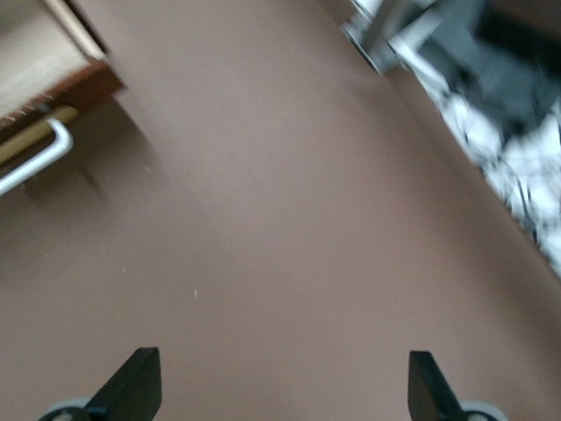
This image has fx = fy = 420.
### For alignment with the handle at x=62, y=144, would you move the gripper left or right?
left

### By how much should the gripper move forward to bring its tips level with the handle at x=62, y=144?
roughly 29.2 cm

